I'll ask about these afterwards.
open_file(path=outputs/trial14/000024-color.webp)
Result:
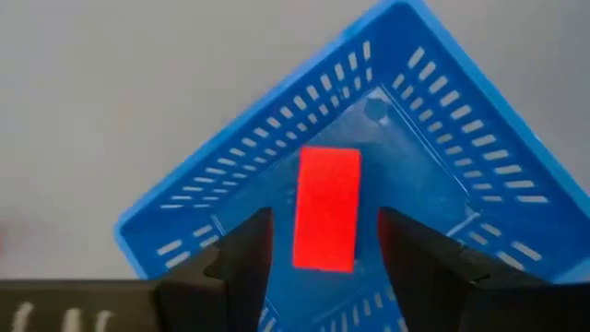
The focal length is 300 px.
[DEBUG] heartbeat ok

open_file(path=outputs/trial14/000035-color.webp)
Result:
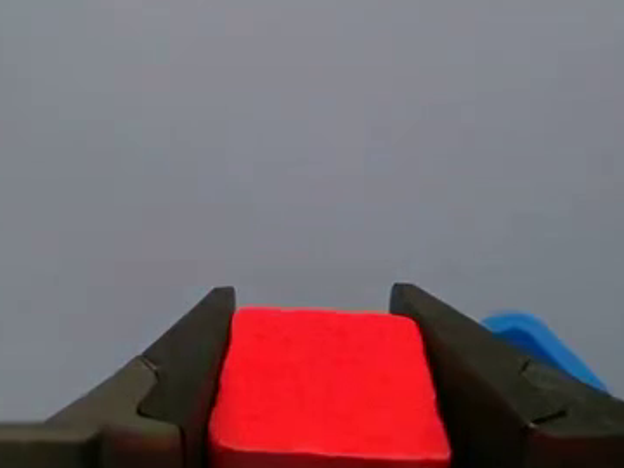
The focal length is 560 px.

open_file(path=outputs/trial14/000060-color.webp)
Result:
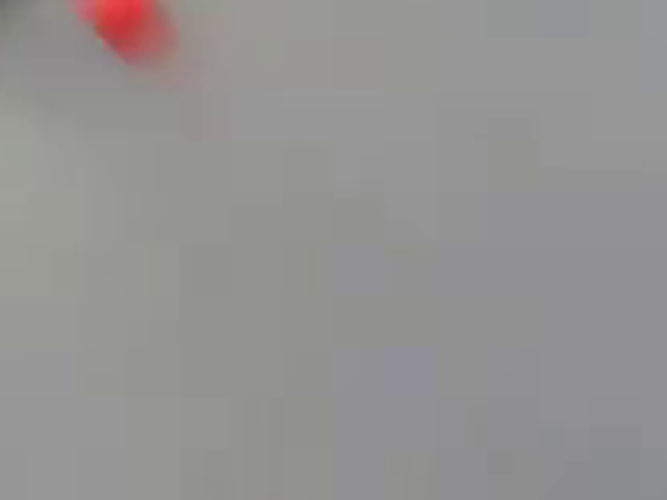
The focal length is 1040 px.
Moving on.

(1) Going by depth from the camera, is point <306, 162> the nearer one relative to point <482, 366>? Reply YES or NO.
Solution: NO
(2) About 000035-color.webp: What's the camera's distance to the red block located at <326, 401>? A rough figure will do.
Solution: roughly 7cm
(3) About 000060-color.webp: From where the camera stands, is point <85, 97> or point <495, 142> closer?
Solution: point <495, 142>
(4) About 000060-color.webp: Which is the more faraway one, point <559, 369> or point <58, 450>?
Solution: point <58, 450>
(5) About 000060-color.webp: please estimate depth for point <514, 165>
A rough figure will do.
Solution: roughly 37cm
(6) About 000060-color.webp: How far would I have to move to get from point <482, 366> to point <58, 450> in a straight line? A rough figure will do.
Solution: roughly 16cm
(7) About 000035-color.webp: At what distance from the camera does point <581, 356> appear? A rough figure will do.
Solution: roughly 20cm
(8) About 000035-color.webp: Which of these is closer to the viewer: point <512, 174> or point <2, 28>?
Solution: point <512, 174>
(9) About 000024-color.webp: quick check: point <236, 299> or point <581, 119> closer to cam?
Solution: point <236, 299>
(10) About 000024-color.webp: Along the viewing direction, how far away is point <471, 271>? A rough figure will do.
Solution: roughly 6cm
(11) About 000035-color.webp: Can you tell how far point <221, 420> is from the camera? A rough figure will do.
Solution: roughly 7cm
